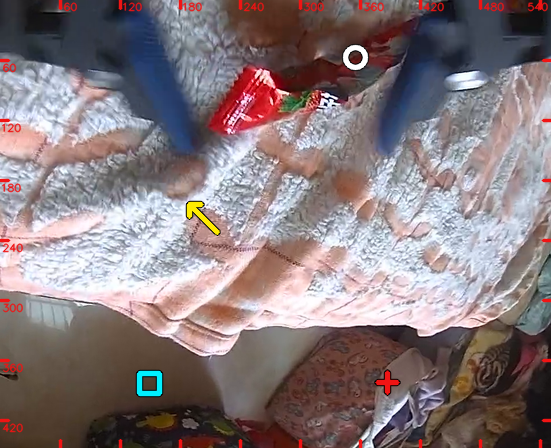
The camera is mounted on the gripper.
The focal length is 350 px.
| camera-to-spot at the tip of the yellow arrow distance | 13 centimeters |
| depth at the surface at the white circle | 13 centimeters |
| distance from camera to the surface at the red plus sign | 98 centimeters |
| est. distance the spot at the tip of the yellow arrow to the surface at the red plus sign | 106 centimeters |
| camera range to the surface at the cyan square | 84 centimeters |
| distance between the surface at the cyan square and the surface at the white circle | 94 centimeters |
